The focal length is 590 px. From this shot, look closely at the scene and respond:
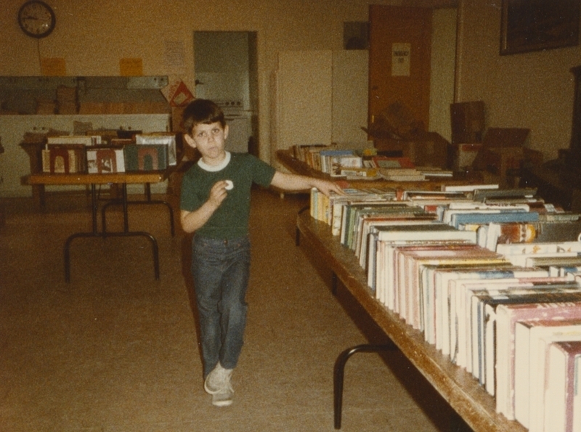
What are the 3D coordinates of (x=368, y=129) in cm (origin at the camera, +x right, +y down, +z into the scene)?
(77, -86, 586)

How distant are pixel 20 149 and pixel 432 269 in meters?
7.04

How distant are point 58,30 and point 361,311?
20.8 feet

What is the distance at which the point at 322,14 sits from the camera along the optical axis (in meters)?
8.11

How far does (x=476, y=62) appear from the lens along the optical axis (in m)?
5.84

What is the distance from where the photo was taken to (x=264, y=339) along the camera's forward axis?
2.94 metres

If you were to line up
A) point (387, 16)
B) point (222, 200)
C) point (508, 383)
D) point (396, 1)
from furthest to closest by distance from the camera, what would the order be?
1. point (396, 1)
2. point (387, 16)
3. point (222, 200)
4. point (508, 383)

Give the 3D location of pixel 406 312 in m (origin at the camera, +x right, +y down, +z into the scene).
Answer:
(0.31, 0.26, 1.58)

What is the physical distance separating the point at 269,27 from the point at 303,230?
5.96 metres

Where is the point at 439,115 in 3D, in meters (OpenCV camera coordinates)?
(2.07, -1.40, 8.22)

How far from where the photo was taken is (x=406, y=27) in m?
6.99

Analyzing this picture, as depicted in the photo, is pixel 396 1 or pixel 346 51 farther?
pixel 396 1

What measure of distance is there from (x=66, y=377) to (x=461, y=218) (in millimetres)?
1766

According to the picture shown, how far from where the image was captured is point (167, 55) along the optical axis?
801cm

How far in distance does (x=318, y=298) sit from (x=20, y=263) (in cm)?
230

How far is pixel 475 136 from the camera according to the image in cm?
564

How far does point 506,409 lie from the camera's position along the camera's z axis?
1.10 meters

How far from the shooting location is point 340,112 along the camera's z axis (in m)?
7.14

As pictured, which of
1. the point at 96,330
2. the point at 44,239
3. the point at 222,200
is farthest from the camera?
the point at 44,239

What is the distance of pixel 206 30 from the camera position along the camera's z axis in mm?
7984

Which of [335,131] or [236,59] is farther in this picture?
[236,59]

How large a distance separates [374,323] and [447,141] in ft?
9.98

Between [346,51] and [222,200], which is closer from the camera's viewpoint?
[222,200]
